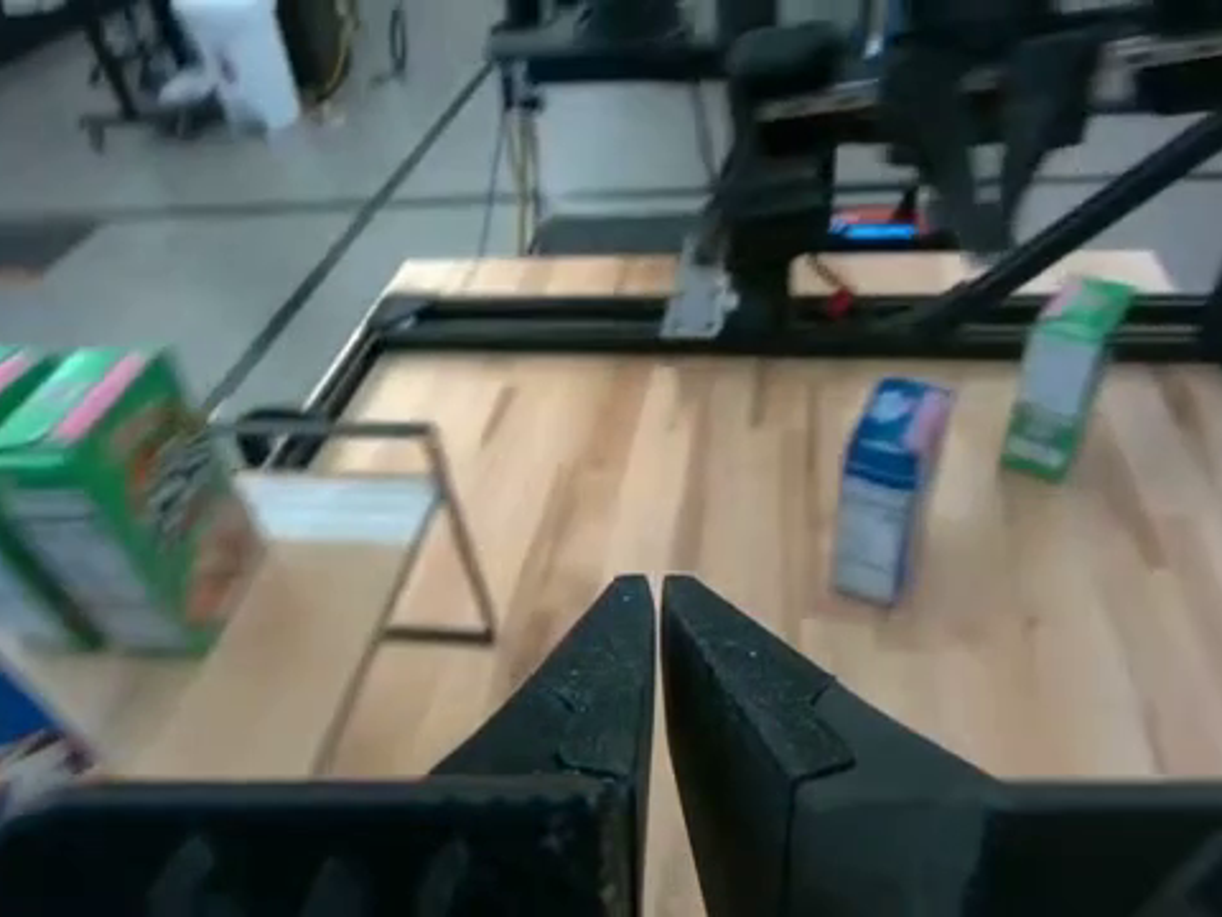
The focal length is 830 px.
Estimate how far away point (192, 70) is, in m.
4.120
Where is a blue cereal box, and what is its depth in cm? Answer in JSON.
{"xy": [892, 449], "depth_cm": 44.5}
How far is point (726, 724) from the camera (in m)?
0.072
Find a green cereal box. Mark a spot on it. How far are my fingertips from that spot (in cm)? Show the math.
Where the fingertips would meet: at (656, 610), depth: about 11.0 cm
Green cereal box: at (100, 467), depth: about 30.4 cm
Ahead = object depth - fingertip depth = 30.4 - 11.0 = 19.4 cm
Right of the fingertips: about -18.8 cm
Down from the fingertips: about -1.9 cm
Distance = sqrt(ahead^2 + right^2 + down^2) = sqrt(19.4^2 + (-18.8)^2 + (-1.9)^2) = 27.1 cm
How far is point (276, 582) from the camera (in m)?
0.395
